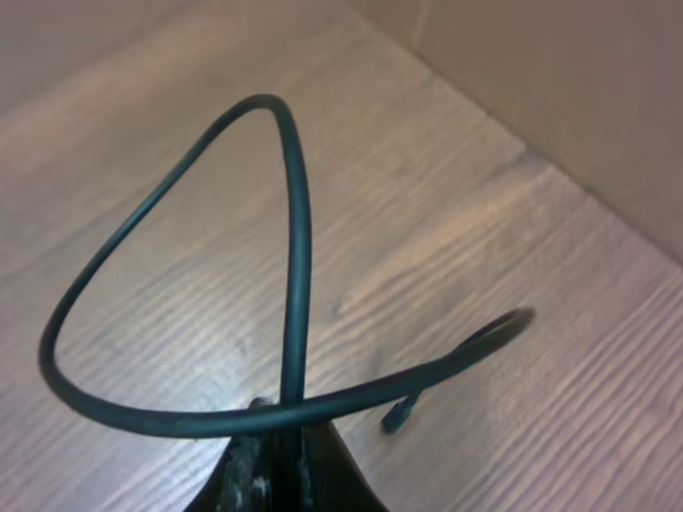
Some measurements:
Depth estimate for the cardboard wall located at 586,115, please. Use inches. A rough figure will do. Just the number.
16

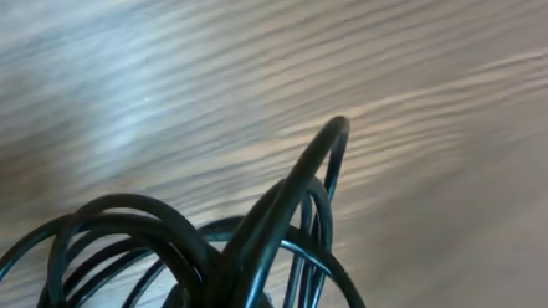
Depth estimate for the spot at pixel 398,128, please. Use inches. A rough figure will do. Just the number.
12

